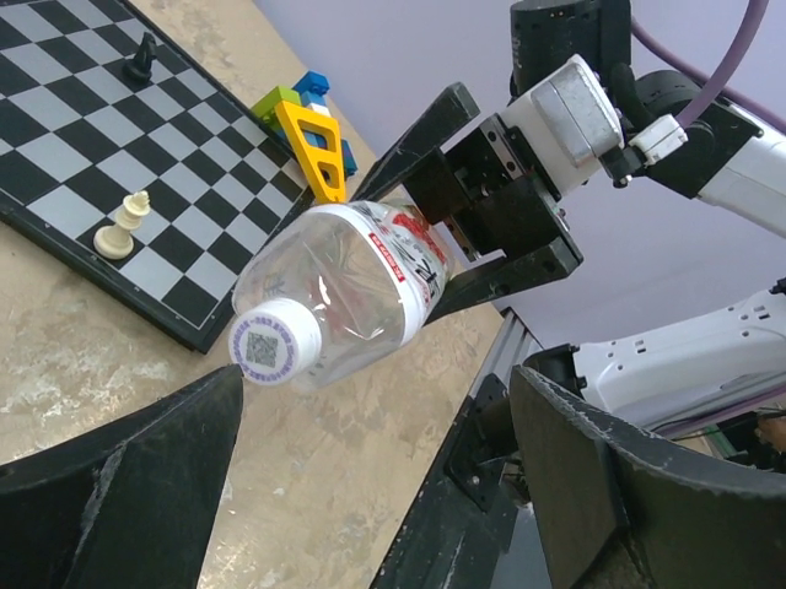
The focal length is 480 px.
(1) Should a gripper that must stay clear of the white pawn avoid moving left from the white cap @ column 276, row 336, as seen by the camera?
(A) yes (B) no
Solution: (A)
(2) Were the photo printed and hung upside down on a wall, which of the white cap @ column 276, row 336 or the white pawn would be seen nearer the floor?
(A) the white cap (B) the white pawn
Solution: (B)
(3) If the aim is to nudge the white pawn so it ends up nearer the white cap @ column 276, row 336, should the gripper contact the white pawn on its right or left side from the camera's perspective?
(A) right (B) left
Solution: (B)
(4) If the rule is 'grab the white pawn unless it is closer to the camera than the white cap @ column 276, row 336', should the white pawn be grabbed?
(A) yes (B) no
Solution: (A)
(5) Under the convention that brightness falls off with distance from the lens in a depth image, which object shows up more brightly, the white pawn or the white cap @ column 276, row 336?
(A) the white pawn (B) the white cap
Solution: (B)
